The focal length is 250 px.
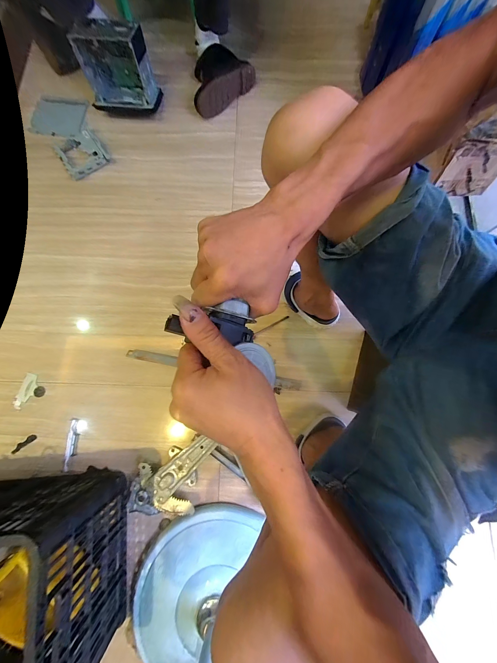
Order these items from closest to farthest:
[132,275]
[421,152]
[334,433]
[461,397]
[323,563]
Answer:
1. [323,563]
2. [421,152]
3. [461,397]
4. [334,433]
5. [132,275]

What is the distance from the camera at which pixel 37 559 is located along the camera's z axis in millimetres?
367

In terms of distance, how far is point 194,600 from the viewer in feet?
1.745

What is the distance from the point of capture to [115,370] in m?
0.677

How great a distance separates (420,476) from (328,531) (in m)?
0.182

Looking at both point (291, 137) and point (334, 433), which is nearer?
point (291, 137)

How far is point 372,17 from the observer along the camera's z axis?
2.559ft

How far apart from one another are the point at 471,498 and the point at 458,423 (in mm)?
82

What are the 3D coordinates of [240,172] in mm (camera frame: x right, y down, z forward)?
(-26, -505, 787)

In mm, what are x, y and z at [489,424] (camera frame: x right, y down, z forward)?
(277, 107, 285)

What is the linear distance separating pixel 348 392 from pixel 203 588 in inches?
21.69

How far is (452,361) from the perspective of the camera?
0.329 metres

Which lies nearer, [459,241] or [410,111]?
[410,111]

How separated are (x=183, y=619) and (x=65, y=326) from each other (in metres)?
0.755

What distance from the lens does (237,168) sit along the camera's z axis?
787mm

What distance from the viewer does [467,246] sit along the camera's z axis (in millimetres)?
322

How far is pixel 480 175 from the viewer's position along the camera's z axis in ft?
1.997

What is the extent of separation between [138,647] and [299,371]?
0.708 metres

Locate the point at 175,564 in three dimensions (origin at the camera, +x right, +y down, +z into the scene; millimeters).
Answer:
(-163, 522, 553)

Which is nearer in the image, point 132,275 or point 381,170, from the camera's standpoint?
point 381,170

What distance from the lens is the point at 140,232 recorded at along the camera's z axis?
2.493 feet

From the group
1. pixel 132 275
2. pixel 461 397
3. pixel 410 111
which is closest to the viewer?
pixel 410 111

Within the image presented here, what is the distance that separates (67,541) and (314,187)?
64.8 centimetres
